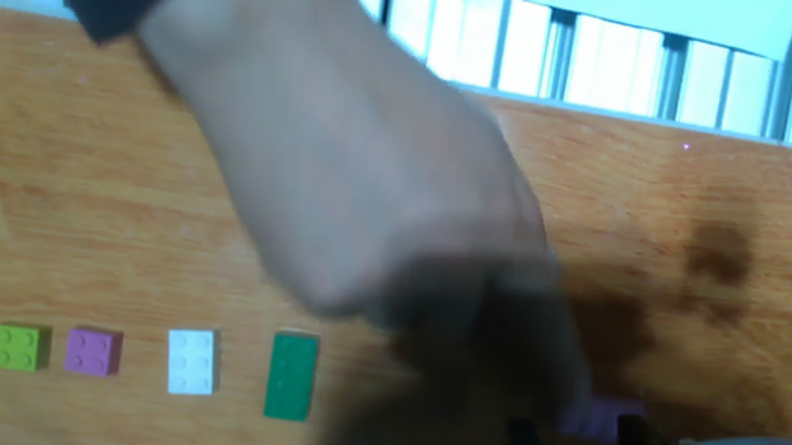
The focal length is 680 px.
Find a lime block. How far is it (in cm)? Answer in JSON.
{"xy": [20, 347], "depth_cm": 25.5}
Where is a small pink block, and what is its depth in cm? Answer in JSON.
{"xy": [601, 416], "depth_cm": 27.8}
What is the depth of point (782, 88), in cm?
27.4
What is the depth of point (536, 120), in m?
0.267
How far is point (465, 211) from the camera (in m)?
0.205
